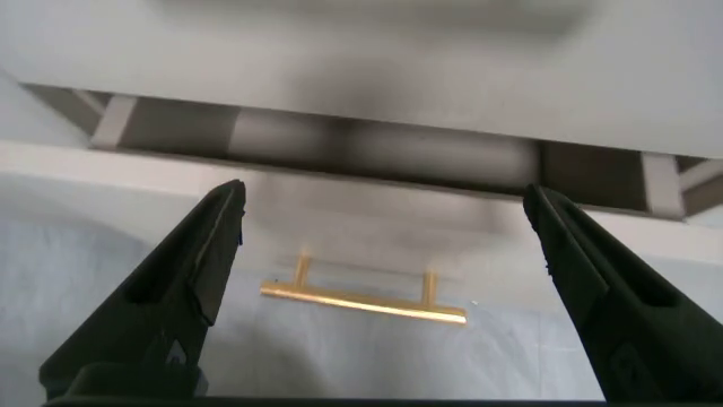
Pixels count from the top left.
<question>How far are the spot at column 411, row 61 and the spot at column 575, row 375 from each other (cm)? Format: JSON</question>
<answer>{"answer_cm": 69.8}</answer>
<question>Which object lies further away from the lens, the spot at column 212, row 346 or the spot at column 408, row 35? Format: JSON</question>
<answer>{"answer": "spot at column 212, row 346"}</answer>
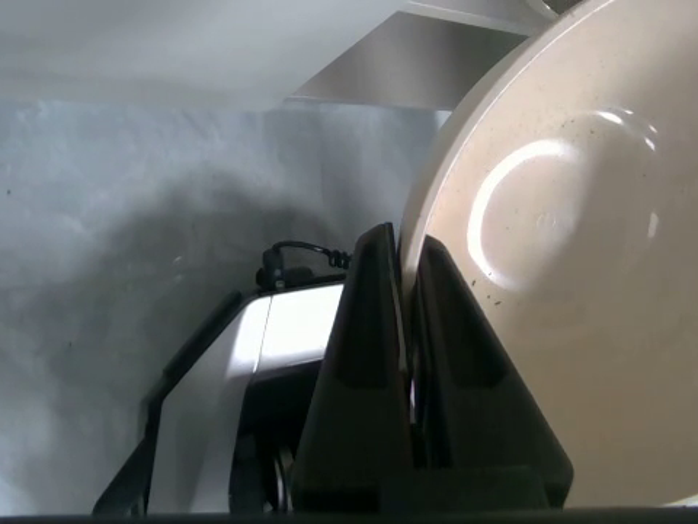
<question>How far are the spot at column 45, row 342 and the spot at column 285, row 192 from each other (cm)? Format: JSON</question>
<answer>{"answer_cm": 40.4}</answer>
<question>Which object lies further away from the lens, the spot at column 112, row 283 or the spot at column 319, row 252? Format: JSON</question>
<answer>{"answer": "spot at column 319, row 252"}</answer>
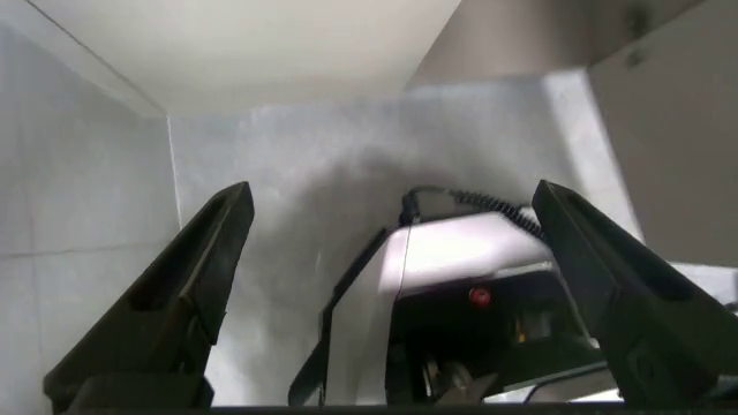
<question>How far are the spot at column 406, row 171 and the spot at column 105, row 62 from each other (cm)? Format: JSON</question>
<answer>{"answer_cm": 53.1}</answer>
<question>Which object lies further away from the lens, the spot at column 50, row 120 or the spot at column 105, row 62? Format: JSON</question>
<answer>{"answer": "spot at column 105, row 62"}</answer>
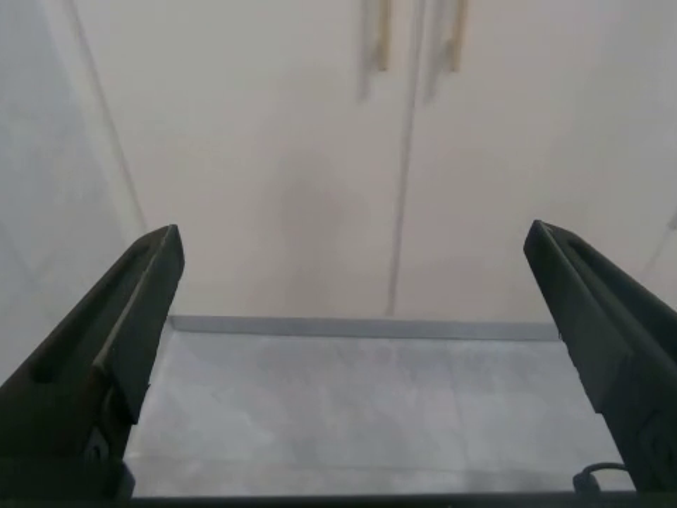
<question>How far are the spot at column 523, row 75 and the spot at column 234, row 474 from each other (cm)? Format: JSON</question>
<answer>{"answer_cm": 72.8}</answer>
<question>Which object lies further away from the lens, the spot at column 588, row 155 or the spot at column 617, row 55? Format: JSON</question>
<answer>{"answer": "spot at column 588, row 155"}</answer>
